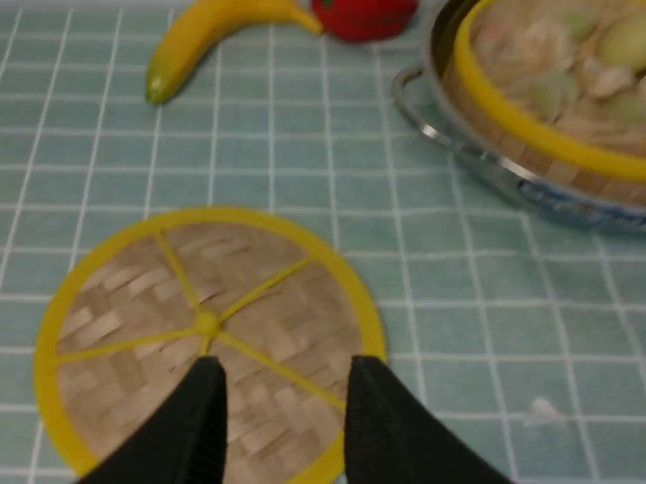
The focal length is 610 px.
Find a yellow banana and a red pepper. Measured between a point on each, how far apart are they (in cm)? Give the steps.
Yellow banana: at (200, 29), depth ≈ 52.7 cm
Red pepper: at (364, 21), depth ≈ 53.0 cm
Difference across the image ≈ 14.3 cm
Depth difference = 53.0 − 52.7 = 0.3 cm
Distance = √(difference across the image² + depth difference²) = √(14.3² + 0.3²) = 14.3 cm
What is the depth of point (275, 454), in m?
0.337
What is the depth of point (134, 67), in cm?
54.1
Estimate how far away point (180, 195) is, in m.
0.465
